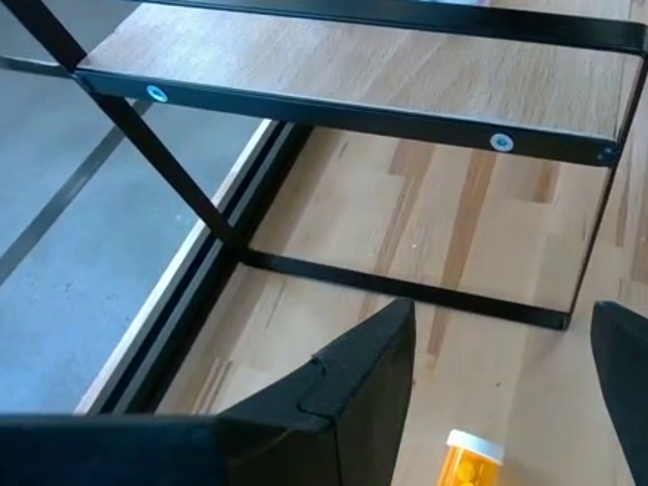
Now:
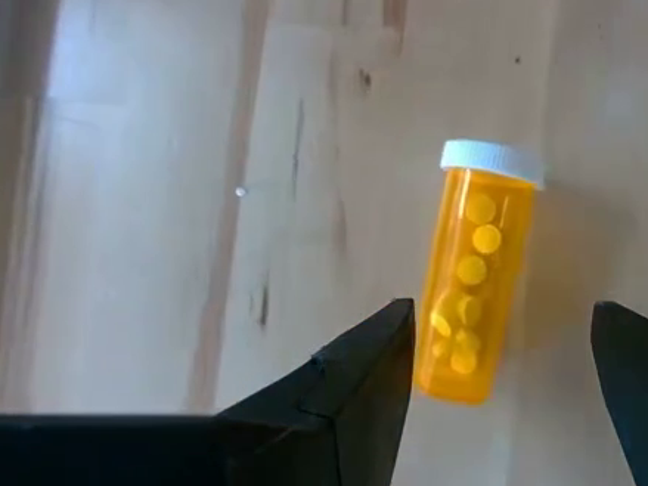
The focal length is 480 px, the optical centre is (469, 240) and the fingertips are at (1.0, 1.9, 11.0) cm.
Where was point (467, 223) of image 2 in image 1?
[456, 480]
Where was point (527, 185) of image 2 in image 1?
[494, 462]
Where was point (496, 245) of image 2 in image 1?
out of view
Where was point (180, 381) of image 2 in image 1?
out of view
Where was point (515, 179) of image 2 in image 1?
[488, 458]
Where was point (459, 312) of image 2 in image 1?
out of view
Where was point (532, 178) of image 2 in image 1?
[496, 458]
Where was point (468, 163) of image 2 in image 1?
[462, 444]
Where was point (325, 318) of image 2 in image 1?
out of view
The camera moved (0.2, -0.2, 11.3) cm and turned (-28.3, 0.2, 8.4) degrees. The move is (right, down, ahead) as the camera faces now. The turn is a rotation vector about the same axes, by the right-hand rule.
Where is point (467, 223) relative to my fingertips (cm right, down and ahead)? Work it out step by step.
In image 1: (456, 480)
Lens distortion: small
Corrected for the turn = (456, 480) rotated by (28.3, -0.2, -8.4) degrees = (471, 226)
Shift in x = 471 - 467 = 4 px, too small to triangulate
Depth by eye ≈ 11.9 cm
Right of the camera = (x - centre x) × depth / focal length = (467 - 469) × 11.9 / 480 = 0.0 cm
Down from the camera = (y - centre y) × depth / focal length = (223 - 240) × 11.9 / 480 = -0.4 cm
Offset = (right, down, depth) - fingertips = (0.0, -0.4, 11.9) - (1.0, 1.9, 11.0) = (-1.0, -2.3, 0.9) cm
Would closing now pinch that exact spot? no
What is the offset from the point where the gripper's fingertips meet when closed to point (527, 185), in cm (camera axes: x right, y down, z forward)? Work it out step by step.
In image 1: (494, 462)
Lens distortion: small
Corrected for the turn = (494, 462) rotated by (28.3, -0.2, -8.4) degrees = (503, 206)
Shift in x = 503 - 527 = -24 px
Pixels from centre = 503 - 469 = 34 px
Depth = (focal length × move right - pixels from centre × move ahead) / shift = (480 × 0.2 - 34 × 11.3) / (-24) = (96 - 384.2) / (-24) = -288.2 / (-24) = 12.0 cm
Right of the camera = (x - centre x) × depth / focal length = (527 - 469) × 12.0 / 480 = 1.4 cm
Down from the camera = (y - centre y) × depth / focal length = (185 - 240) × 12.0 / 480 = -1.4 cm
Offset = (right, down, depth) - fingertips = (1.4, -1.4, 12.0) - (1.0, 1.9, 11.0) = (0.4, -3.3, 1.0) cm
Would closing now pinch that exact spot? no
